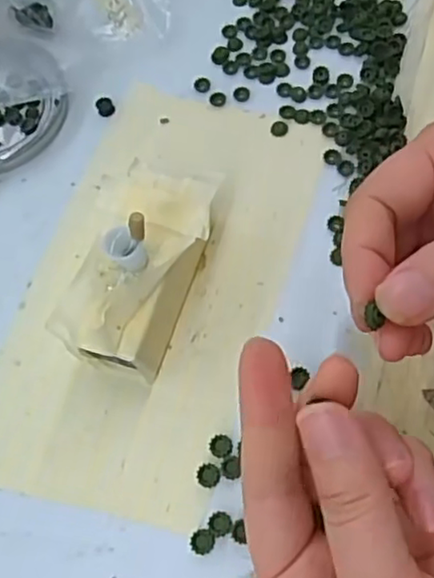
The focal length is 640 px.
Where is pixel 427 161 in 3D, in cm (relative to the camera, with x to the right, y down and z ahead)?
(6.8, -4.2, 20.1)

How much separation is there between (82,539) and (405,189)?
0.179 metres

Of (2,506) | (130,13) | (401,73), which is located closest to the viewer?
(2,506)

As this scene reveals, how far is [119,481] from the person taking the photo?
0.261 m

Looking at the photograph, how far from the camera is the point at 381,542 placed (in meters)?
0.163

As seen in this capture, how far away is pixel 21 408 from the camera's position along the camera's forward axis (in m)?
0.279

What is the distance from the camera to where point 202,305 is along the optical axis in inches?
11.11

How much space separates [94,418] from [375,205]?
14.8cm

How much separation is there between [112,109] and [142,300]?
0.403ft

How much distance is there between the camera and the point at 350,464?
17.0 centimetres

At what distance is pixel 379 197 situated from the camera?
7.80 inches

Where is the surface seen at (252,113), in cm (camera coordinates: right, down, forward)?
(1.8, -8.8, 31.5)

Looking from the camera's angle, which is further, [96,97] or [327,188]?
[96,97]

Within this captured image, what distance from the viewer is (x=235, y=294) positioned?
0.923 feet

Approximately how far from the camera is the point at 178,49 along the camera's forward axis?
33.0 cm

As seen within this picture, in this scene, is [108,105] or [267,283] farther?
[108,105]

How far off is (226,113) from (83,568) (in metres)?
0.211

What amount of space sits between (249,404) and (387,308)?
0.050 m

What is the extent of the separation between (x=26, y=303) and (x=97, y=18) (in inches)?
6.42

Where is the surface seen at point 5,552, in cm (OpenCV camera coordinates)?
(-8.1, 10.1, 26.2)

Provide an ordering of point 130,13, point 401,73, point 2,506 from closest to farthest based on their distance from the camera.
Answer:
point 2,506 → point 401,73 → point 130,13

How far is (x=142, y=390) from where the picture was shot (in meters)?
0.272

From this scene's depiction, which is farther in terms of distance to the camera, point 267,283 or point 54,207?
point 54,207
